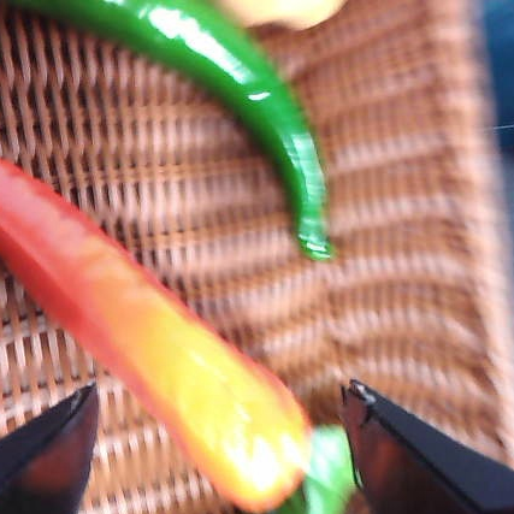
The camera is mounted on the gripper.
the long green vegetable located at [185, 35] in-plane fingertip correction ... 1 cm left; 9 cm up
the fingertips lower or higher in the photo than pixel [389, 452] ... higher
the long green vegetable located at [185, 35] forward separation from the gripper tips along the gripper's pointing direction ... 7 cm
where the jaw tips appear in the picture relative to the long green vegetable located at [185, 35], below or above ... below
